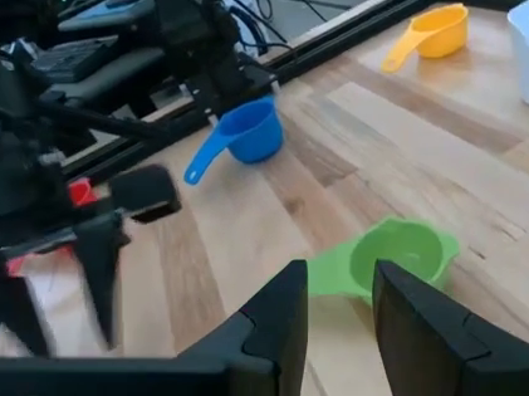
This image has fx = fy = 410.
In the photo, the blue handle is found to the left of the gripper.
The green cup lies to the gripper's right.
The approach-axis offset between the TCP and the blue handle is 36.5 centimeters.
